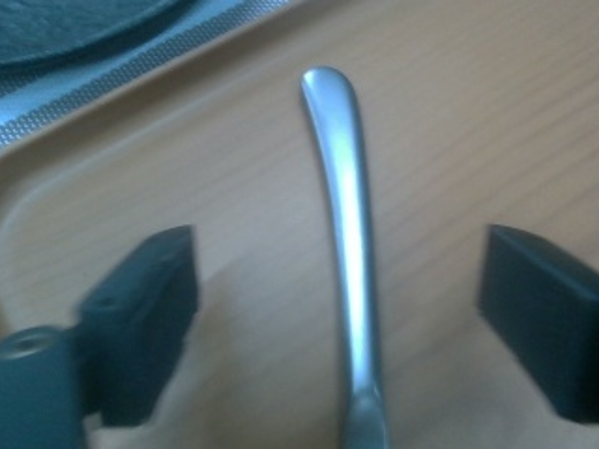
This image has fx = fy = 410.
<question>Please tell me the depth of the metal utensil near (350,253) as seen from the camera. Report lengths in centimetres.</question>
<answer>12.4 cm, roughly.</answer>
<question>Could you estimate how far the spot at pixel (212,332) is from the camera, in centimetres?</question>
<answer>Maybe 11.6 cm.</answer>
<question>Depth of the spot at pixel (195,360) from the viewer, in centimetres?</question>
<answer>The camera is 11.3 cm from the spot at pixel (195,360).</answer>
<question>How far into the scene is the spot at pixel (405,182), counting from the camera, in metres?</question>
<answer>Roughly 0.135 m.</answer>
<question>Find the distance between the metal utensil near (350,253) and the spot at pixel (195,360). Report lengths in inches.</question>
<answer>Somewhere around 2.1 in.</answer>
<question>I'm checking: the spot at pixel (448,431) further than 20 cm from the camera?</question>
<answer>no</answer>
